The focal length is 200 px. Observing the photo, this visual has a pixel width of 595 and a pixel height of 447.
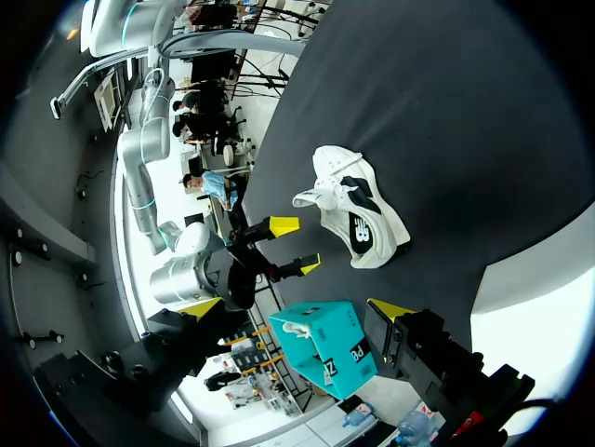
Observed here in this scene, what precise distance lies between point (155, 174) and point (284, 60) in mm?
3257

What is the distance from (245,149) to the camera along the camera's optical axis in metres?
2.95

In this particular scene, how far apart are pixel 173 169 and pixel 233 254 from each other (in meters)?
4.10

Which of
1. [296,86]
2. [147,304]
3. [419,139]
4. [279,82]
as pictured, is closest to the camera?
[419,139]

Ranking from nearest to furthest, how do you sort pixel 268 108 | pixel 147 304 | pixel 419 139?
pixel 419 139
pixel 268 108
pixel 147 304

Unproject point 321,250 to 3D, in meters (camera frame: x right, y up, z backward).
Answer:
(0.079, -0.070, -0.603)

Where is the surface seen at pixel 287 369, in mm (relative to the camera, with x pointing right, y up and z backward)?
(-147, -2598, -2954)

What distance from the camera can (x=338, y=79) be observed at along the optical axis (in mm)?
351

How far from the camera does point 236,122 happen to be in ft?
10.40

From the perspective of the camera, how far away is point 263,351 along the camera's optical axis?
2568 mm

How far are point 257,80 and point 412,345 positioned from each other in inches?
115.98

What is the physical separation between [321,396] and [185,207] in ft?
14.01

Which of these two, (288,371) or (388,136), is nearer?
(388,136)

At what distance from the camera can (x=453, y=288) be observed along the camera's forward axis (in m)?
0.26

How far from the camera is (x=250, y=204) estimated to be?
1.09 metres

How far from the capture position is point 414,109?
24.5 cm

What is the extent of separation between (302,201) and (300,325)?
1.159 ft

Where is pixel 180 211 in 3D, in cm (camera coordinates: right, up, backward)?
(-213.0, 30.5, -319.5)

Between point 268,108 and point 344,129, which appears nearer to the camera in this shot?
point 344,129

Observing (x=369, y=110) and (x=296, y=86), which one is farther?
(x=296, y=86)

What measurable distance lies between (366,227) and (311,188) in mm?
264

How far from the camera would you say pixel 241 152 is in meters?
3.01

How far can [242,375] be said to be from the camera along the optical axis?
212.2cm
